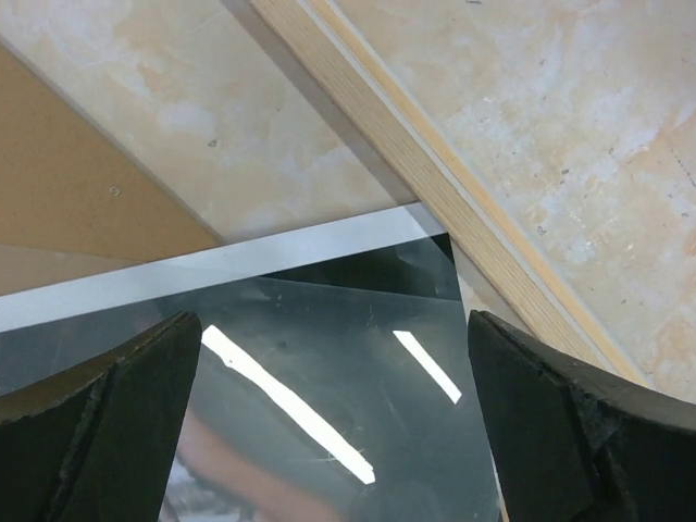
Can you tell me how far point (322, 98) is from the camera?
0.681 ft

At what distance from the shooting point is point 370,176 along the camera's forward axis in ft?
0.700

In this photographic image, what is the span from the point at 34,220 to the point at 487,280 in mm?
211

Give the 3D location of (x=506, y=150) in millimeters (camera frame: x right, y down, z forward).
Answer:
(71, -50, 214)

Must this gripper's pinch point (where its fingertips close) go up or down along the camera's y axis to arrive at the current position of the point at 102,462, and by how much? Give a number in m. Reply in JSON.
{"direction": "down", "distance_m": 0.019}

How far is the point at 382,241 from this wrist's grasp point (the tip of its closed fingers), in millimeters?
75

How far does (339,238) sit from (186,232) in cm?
7.0

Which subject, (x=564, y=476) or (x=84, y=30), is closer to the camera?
(x=564, y=476)

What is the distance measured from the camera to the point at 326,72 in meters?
0.206

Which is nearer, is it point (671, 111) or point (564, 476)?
point (564, 476)

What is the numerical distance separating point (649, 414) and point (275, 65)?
0.188m

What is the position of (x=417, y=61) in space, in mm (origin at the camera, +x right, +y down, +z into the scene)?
(30, -88, 206)

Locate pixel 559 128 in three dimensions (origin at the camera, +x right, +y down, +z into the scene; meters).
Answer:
(0.095, -0.059, 0.213)

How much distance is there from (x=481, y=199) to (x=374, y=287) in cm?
6.3

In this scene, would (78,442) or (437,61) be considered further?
(437,61)

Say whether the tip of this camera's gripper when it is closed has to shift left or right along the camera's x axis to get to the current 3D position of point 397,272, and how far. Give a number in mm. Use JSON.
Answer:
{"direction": "right", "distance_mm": 27}

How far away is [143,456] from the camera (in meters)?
0.104

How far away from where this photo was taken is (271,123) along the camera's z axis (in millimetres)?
208

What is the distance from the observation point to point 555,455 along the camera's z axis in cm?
9.1

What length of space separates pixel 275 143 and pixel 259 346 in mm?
94

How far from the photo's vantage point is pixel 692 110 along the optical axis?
0.213m

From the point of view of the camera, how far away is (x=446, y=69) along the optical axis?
20.7cm

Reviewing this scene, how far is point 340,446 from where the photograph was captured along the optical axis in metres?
0.226

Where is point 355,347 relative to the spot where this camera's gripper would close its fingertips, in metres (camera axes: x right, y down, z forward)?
(0.008, 0.021, 0.071)

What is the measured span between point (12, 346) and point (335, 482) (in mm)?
167
